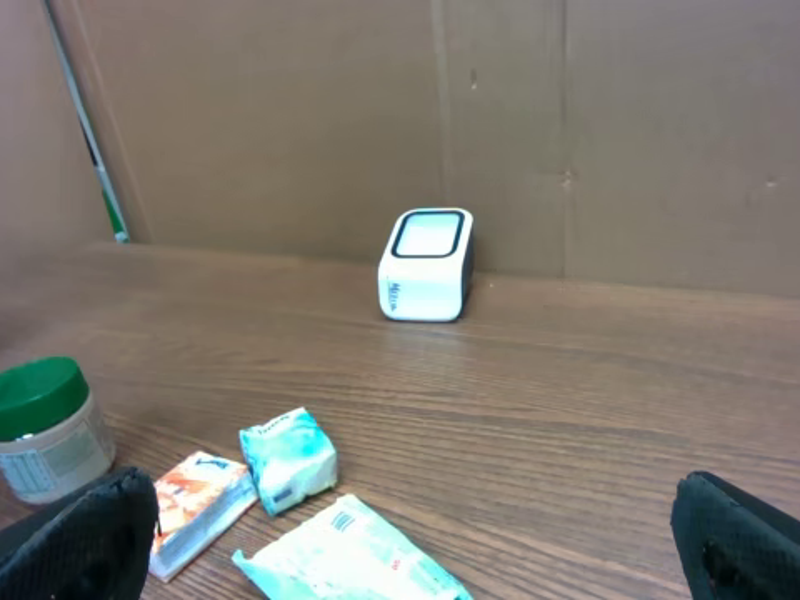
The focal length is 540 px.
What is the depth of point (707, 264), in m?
0.558
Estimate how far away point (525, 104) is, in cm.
57.8
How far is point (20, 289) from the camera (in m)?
0.812
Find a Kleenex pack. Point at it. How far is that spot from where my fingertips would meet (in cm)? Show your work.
Where the fingertips would meet: at (417, 496), depth ≈ 9.5 cm
Kleenex pack: at (287, 449), depth ≈ 35.4 cm
Forward = object depth - fingertip depth = 35.4 - 9.5 = 25.9 cm
Right of the fingertips ≈ -8.6 cm
Down from the fingertips ≈ 6.5 cm
Distance = √(forward² + right² + down²) = √(25.9² + (-8.6)² + 6.5²) = 28.1 cm
